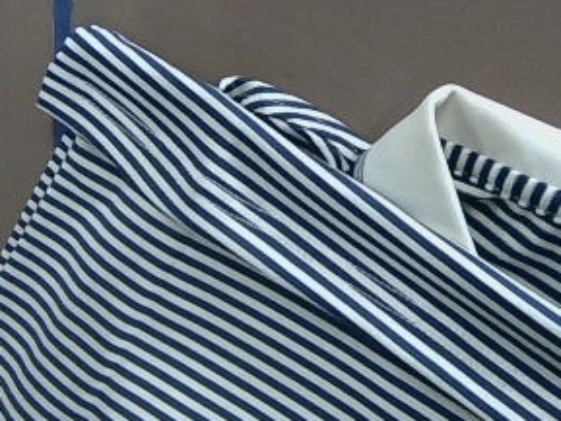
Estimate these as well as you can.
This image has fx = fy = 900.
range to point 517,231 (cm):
30.7
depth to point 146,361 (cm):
33.9
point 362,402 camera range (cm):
31.3
